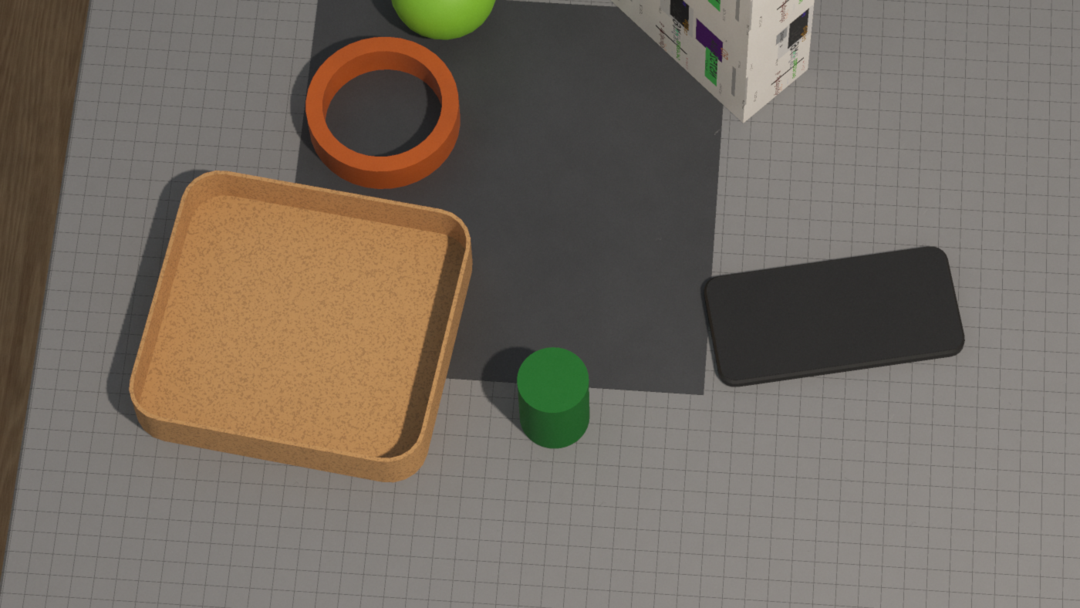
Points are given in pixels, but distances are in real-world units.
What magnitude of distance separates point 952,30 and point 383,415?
0.450m

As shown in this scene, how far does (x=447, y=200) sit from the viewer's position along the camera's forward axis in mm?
2220

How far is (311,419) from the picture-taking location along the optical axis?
2.154 meters

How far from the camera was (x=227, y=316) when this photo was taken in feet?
7.170

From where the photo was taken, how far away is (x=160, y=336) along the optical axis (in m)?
2.181

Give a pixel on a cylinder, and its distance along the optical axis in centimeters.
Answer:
[553,397], 210.0 centimeters

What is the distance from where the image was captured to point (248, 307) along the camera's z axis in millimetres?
2188

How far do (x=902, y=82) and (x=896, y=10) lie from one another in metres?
0.053

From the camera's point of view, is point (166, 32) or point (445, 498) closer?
point (445, 498)

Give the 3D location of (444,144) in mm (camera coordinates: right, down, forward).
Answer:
(-60, -100, 2215)

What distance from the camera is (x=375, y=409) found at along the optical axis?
215.6cm

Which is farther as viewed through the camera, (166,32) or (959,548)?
(166,32)

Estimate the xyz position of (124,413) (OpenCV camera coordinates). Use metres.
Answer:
(-0.256, 0.067, 2.163)

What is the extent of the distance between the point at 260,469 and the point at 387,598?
11.6cm

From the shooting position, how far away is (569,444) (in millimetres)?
2145

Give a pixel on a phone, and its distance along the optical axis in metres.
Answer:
(833, 316), 2.170 metres

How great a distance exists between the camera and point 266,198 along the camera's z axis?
221.4 centimetres

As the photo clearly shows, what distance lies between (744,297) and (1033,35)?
269mm
